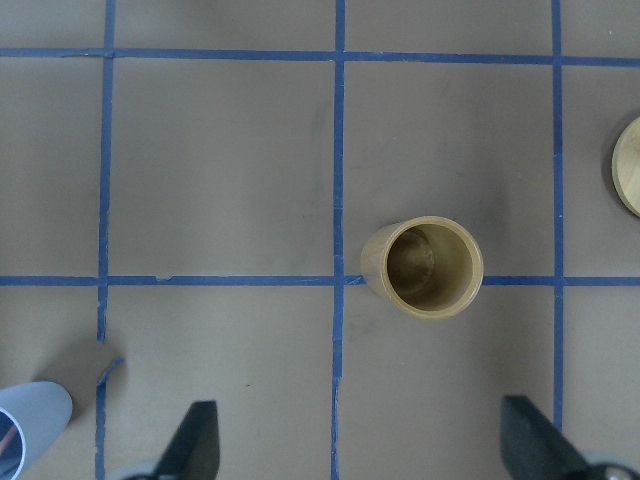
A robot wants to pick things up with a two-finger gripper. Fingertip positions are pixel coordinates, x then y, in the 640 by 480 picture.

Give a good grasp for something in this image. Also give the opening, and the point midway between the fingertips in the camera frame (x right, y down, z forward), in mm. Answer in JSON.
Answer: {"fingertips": [[407, 214], [408, 318]], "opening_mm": 90, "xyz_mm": [71, 26, 400]}

